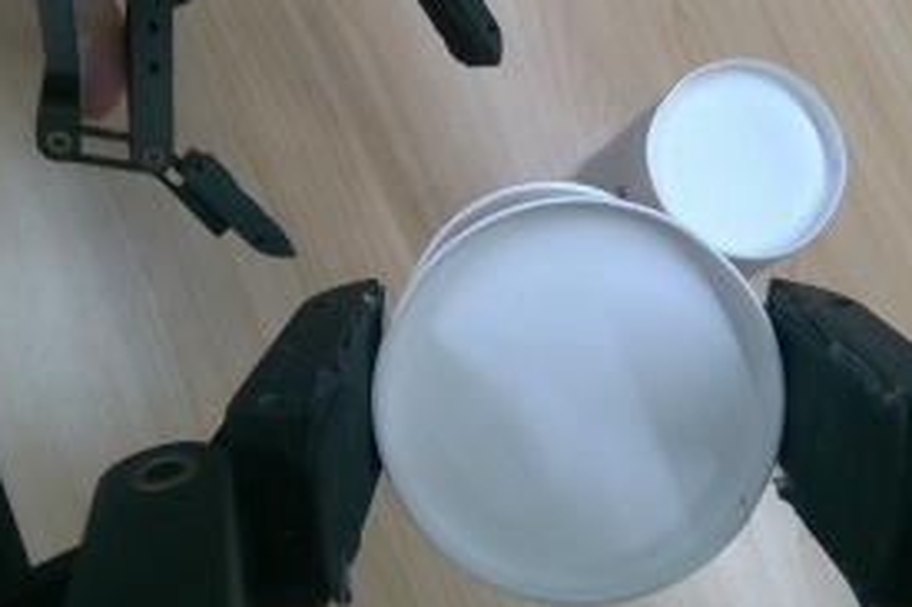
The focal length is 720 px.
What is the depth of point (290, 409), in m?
0.068
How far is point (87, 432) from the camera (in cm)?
32.9
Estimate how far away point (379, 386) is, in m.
0.086
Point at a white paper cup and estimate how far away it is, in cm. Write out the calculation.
Location: (727, 157)
Endpoints: (650, 109), (834, 208)
Apparent span = √((834 - 650)² + (208 - 109)²) = 209 px
True span ≈ 5.5 cm
Distance from the camera = focal length × true span / apparent span = 720 × 5.5 / 209 = 18.9 cm
